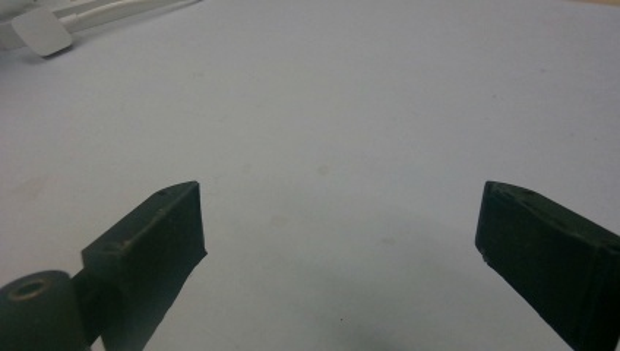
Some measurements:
what is distance of pixel (301, 35) to the camera
=> 30.7 centimetres.
What is the distance between the camera and pixel (307, 249)?
=> 16.0 centimetres.
Let me know the depth of pixel (222, 60).
=> 29.2 centimetres.
Farther one, pixel (16, 206) or pixel (65, 27)?
=> Pixel (65, 27).
Which one is closer up, pixel (160, 253) or pixel (144, 78)?
=> Pixel (160, 253).
I want to know how far pixel (301, 35) is from pixel (222, 60).
=> 8.0 centimetres.
